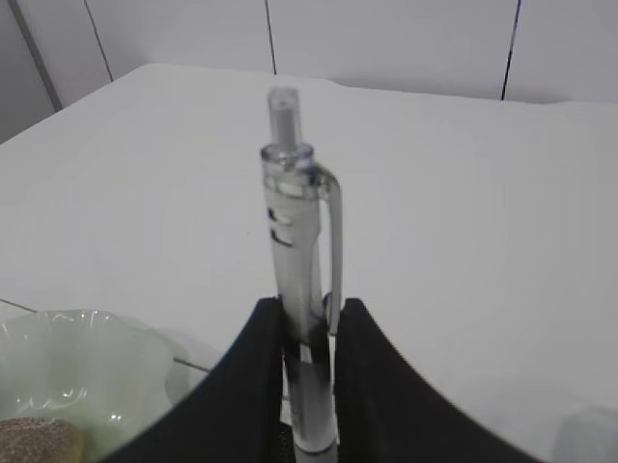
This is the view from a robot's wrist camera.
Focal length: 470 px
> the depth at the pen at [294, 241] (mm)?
Around 104 millimetres.
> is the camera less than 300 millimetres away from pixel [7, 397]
No.
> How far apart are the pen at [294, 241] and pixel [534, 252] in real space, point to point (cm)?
Around 42.7 centimetres.
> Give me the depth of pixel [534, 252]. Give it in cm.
Around 46.8 centimetres.
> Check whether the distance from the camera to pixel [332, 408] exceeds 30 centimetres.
No.
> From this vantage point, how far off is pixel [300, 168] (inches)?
Around 3.9 inches.
